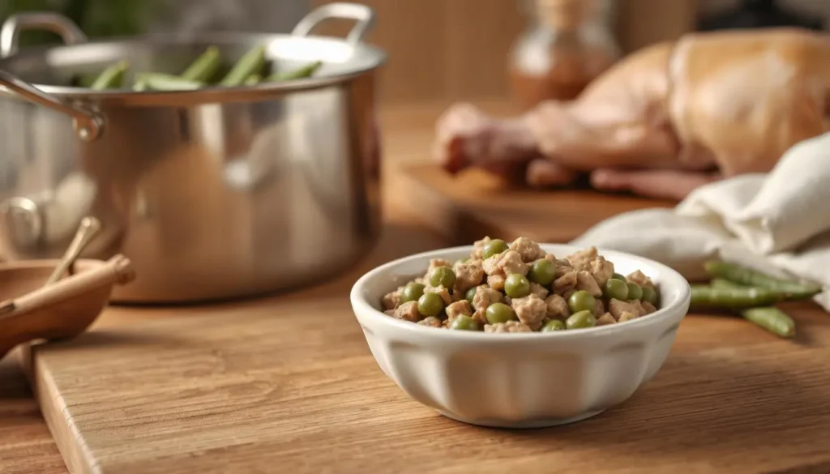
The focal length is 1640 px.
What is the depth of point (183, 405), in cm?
66.5
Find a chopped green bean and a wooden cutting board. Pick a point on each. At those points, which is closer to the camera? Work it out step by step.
Chopped green bean: at (759, 279), depth ≈ 75.7 cm
Wooden cutting board: at (502, 205), depth ≈ 91.0 cm
Comparison: 75.7 < 91.0
Closer: chopped green bean
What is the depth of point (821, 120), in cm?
85.1
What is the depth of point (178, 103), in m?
0.755
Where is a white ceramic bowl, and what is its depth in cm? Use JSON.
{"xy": [520, 356], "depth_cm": 60.6}
